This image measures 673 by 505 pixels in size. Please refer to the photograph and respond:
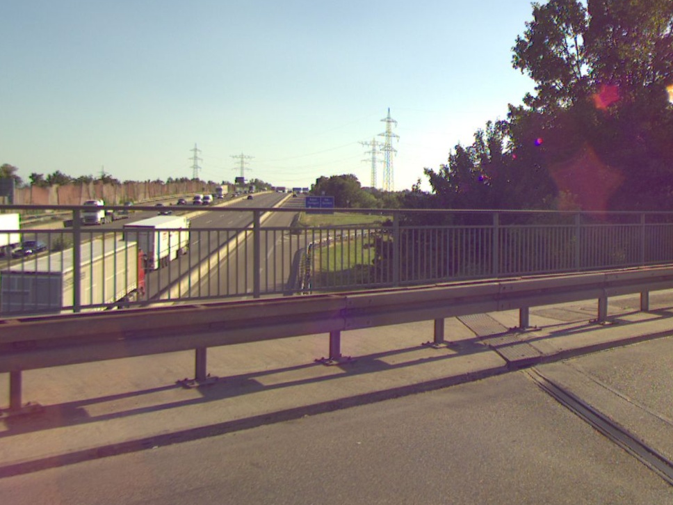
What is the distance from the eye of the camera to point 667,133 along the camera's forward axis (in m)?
19.7

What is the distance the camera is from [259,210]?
32.1 ft

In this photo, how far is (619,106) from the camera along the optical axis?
900 inches

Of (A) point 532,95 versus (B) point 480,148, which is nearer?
(B) point 480,148

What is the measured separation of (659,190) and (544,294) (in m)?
17.3

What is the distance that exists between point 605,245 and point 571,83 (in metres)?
10.1

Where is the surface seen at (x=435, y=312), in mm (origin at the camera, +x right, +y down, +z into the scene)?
(1004, 572, 6823)

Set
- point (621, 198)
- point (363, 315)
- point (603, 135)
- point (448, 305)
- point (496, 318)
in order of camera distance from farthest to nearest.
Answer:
point (603, 135) → point (621, 198) → point (496, 318) → point (448, 305) → point (363, 315)

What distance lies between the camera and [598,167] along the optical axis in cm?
2152

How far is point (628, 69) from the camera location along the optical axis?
22.6 m

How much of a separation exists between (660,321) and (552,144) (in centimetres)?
1328

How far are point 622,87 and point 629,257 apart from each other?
11690 millimetres

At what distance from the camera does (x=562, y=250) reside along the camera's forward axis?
14882 mm

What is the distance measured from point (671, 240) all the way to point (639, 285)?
28.7ft

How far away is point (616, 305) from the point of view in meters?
10.1

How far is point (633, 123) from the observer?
22.3 meters

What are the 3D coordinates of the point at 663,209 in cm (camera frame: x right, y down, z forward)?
(915, -113, 1833)

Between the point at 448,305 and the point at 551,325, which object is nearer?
the point at 448,305

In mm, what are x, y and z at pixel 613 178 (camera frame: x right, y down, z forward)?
(8230, -2083, 19545)

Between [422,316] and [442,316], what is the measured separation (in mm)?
273

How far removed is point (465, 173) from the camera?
70.0ft

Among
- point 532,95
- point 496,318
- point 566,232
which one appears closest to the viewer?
point 496,318

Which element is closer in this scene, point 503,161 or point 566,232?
point 566,232
